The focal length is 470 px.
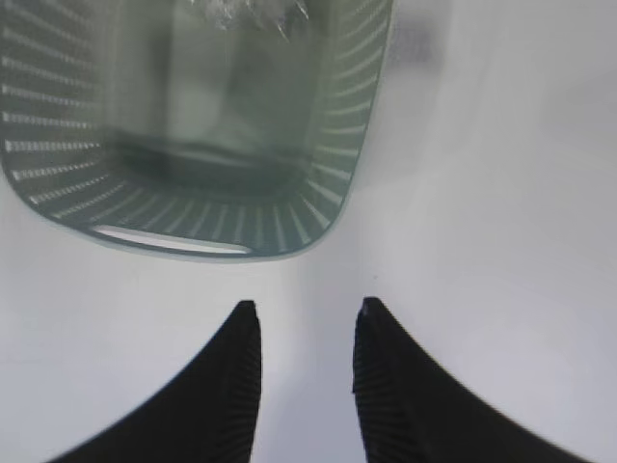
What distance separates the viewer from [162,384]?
301 millimetres

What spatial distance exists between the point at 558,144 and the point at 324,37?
0.163m

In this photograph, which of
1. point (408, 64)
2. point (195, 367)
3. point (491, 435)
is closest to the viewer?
point (491, 435)

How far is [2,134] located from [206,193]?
0.377 ft

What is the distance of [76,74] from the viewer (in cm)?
25.5

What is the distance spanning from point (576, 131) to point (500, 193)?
61 mm

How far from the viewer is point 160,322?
11.66 inches

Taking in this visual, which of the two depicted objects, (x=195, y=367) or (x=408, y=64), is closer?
(x=195, y=367)

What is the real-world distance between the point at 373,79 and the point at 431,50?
96 mm

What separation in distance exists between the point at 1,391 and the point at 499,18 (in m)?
0.382

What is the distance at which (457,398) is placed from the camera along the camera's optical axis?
0.076 m

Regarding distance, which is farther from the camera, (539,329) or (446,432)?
(539,329)

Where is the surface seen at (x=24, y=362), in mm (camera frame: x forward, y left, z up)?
(292, 175, -91)

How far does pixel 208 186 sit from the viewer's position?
0.949 feet

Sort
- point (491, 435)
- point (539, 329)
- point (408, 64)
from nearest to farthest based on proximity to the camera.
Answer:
1. point (491, 435)
2. point (408, 64)
3. point (539, 329)

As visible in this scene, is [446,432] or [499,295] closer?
[446,432]

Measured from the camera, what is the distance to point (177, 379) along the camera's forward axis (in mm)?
82

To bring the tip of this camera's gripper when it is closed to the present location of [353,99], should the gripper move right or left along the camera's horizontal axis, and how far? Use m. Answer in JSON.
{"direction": "right", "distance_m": 0.023}

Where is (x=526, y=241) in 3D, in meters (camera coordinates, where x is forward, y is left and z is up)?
(0.310, -0.141, -0.019)

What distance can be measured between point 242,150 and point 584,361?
268 millimetres

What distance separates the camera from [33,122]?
0.719 feet

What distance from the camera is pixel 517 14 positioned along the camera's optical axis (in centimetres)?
29.3

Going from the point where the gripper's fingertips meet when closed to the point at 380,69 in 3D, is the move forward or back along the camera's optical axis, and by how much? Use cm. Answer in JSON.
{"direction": "forward", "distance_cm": 8.8}

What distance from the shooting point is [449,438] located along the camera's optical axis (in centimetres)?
6.4

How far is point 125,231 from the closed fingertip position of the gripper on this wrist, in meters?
0.121

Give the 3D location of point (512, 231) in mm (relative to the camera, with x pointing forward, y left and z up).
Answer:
(309, -131, -12)

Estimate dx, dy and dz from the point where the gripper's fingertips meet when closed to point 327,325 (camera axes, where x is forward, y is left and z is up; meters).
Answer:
(0.184, -0.012, -0.047)
